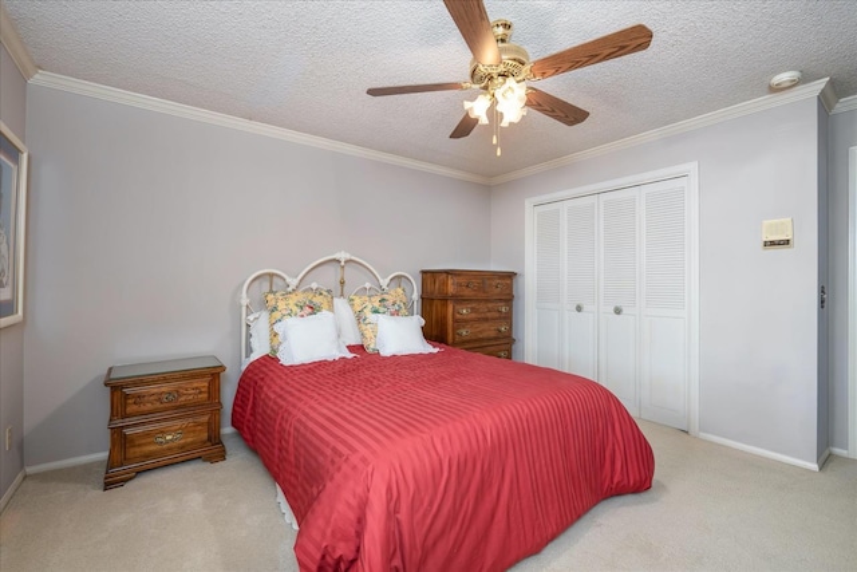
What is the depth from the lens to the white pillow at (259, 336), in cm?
296.1
